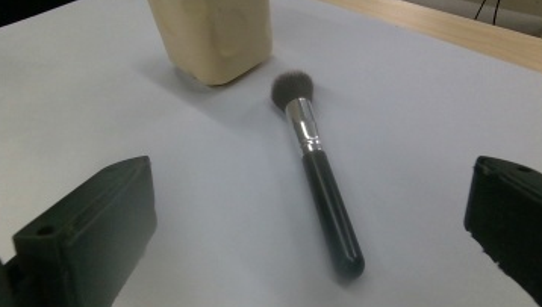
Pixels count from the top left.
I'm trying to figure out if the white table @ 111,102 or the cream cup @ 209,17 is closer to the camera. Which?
cream cup
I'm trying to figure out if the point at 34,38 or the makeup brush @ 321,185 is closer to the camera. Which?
makeup brush @ 321,185
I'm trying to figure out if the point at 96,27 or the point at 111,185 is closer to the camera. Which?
point at 111,185
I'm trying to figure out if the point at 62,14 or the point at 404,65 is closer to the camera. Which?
point at 404,65
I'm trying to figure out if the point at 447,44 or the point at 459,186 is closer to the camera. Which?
point at 459,186
